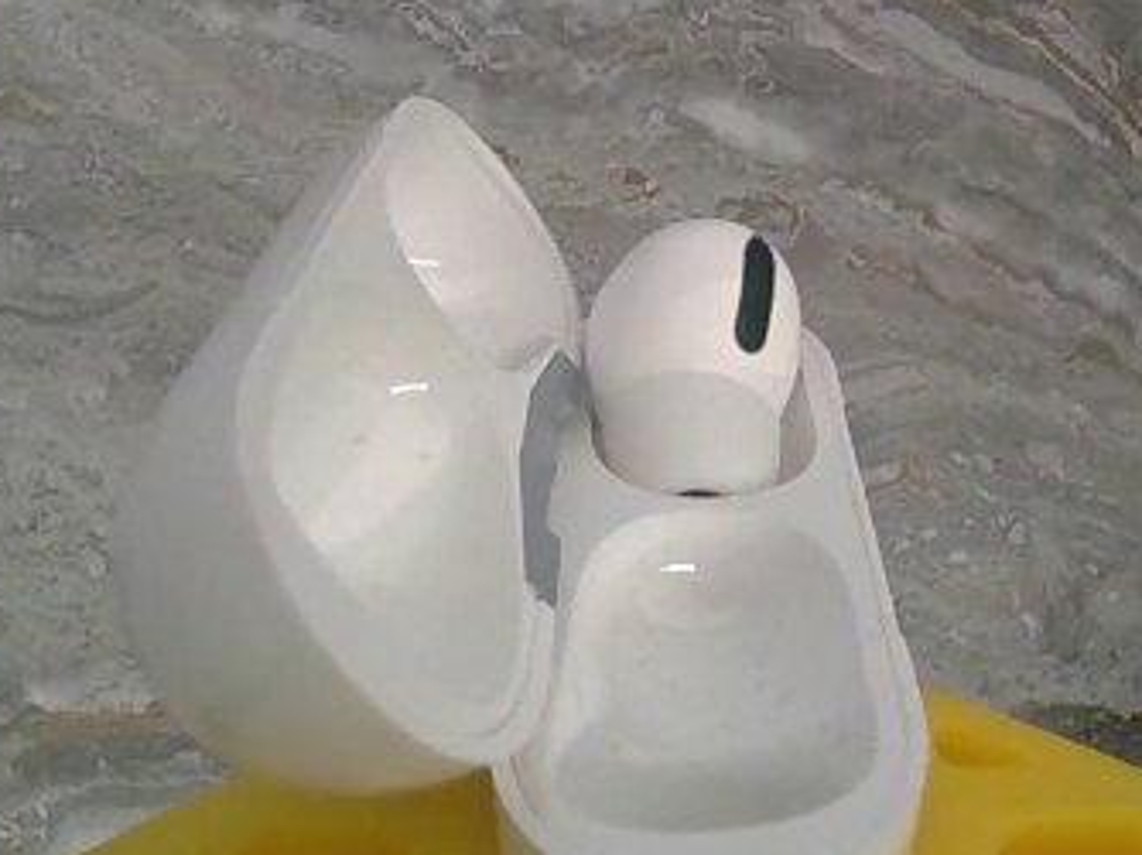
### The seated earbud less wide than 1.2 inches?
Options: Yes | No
Yes

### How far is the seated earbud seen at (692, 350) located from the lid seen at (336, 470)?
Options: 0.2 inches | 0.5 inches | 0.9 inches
0.9 inches

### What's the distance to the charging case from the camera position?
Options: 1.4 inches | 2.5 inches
2.5 inches

